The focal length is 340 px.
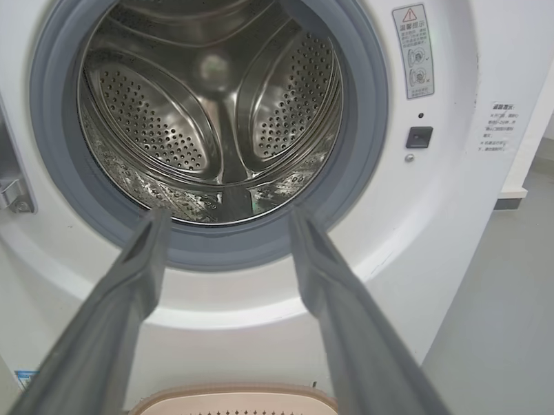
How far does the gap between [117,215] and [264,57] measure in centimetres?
51.1

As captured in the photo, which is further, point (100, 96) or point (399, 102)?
point (100, 96)

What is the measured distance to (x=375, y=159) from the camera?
13.92 inches

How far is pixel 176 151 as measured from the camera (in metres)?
0.737

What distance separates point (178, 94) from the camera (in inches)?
28.13

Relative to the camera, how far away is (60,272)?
1.213 ft

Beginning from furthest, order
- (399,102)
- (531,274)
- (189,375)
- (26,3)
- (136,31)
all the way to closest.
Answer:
(531,274) > (136,31) > (189,375) > (399,102) > (26,3)

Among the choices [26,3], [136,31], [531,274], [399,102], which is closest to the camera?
[26,3]

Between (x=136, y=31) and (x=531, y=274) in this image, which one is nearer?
(x=136, y=31)

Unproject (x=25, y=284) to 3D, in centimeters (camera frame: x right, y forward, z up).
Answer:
(-28.8, 35.8, -9.0)

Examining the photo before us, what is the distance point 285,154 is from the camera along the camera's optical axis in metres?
0.770

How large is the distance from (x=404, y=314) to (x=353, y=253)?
4.69 inches

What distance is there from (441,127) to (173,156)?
0.558 meters

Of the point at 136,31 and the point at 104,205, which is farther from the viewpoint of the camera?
the point at 136,31

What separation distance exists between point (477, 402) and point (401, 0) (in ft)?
2.140

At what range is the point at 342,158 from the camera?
0.372m

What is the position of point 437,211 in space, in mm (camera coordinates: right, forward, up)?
(168, 376, -4)

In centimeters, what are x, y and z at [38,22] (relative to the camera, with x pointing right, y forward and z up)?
(-19.6, 24.8, 15.3)

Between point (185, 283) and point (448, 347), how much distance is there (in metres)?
0.568

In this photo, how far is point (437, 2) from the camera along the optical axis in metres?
0.281

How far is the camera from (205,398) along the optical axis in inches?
17.64

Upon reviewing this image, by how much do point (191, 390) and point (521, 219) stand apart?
1130mm

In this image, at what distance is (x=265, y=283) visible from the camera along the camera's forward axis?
0.428 metres
